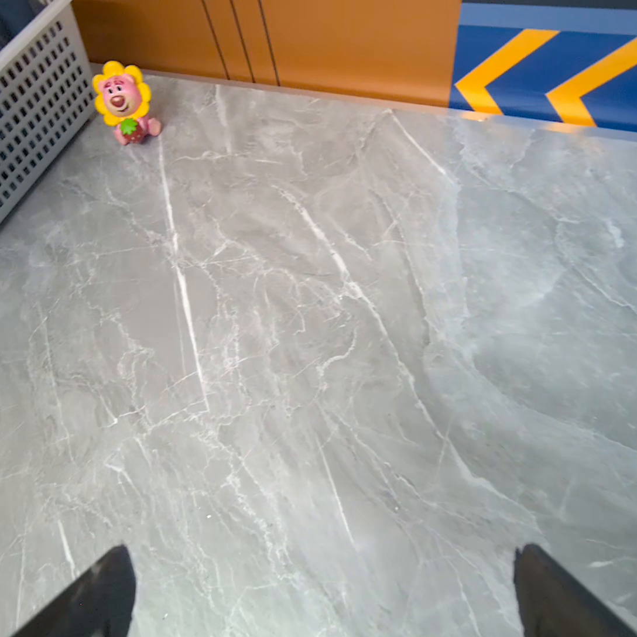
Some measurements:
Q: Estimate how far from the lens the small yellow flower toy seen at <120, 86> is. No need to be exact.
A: Close to 15 in.
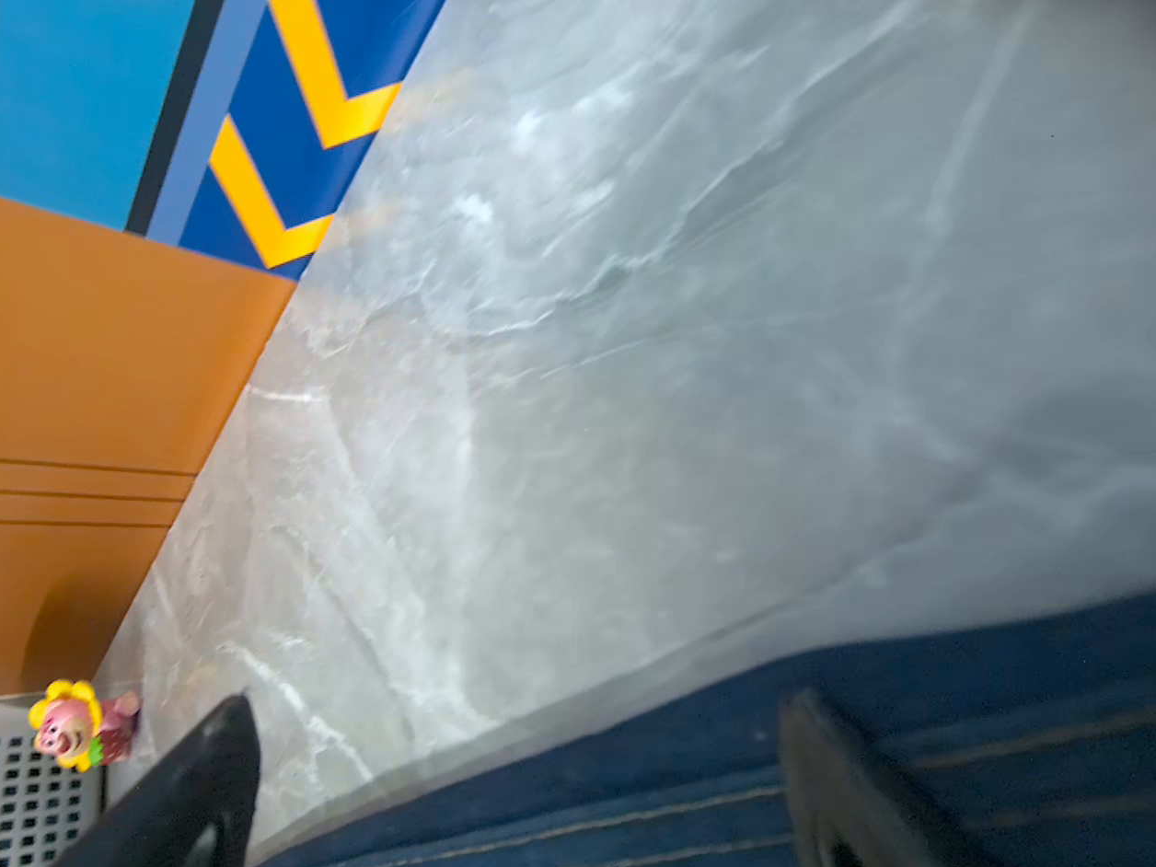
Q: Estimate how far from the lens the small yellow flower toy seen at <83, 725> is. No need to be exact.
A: Close to 17 in.
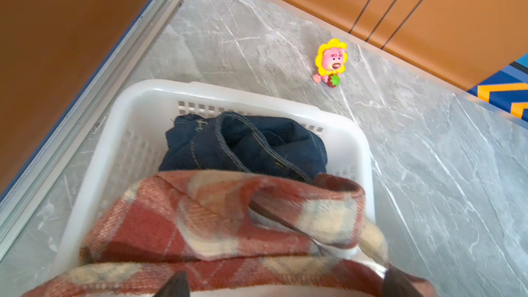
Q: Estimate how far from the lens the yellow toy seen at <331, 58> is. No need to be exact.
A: Close to 15 in.
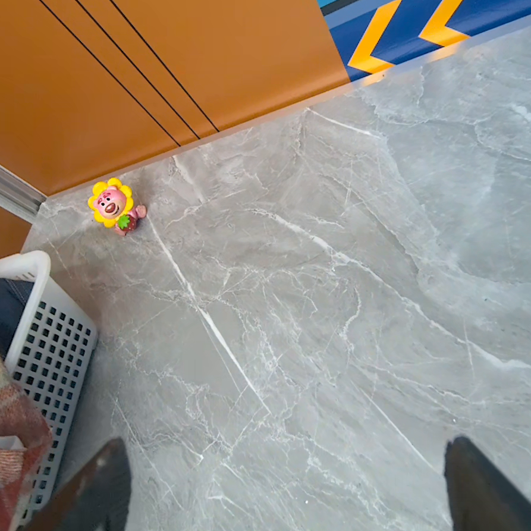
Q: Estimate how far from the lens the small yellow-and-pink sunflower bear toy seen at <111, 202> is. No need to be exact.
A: Close to 20 in.
